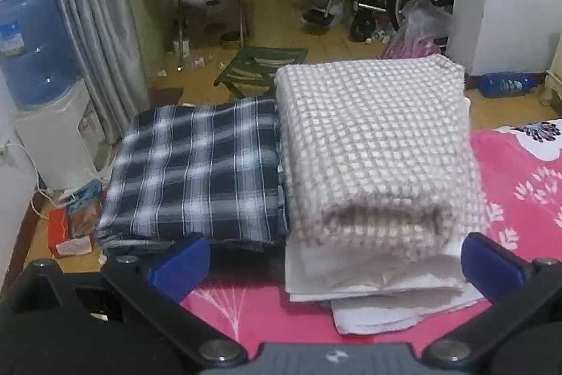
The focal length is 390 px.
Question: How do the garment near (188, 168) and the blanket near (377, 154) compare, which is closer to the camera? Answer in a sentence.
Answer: Of the garment near (188, 168) and the blanket near (377, 154), the one in front from the camera's view is the blanket.

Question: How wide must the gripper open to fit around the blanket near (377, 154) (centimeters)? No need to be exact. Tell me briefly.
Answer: The true width of the blanket near (377, 154) is 22 cm.

